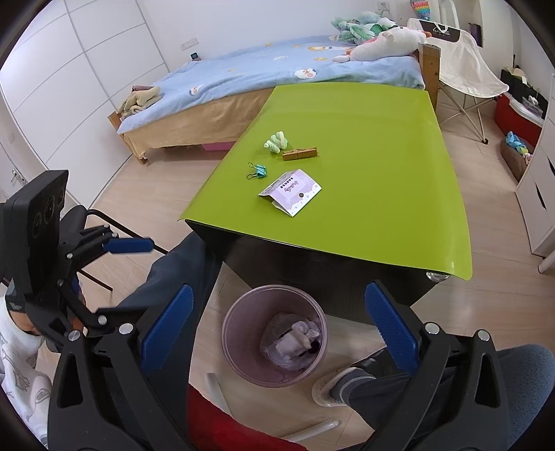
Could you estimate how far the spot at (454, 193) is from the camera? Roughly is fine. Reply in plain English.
Along the camera's viewing axis, the spot at (454, 193) is 24 centimetres out.

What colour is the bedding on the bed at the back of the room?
Light blue

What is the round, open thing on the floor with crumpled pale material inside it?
It looks like a waste bin with some rubbish in it.

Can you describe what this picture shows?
A wide-angle view of a bedroom shows black gripper fingers with blue tips in front of a green-topped table holding a few small items, with a bin on the floor below and a bed behind.

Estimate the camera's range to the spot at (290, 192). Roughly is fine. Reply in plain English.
In this image, the depth of the spot at (290, 192) is roughly 29 centimetres.

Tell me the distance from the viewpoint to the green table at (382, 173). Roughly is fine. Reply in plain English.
The camera sees the green table at (382, 173) at a depth of 29 centimetres.

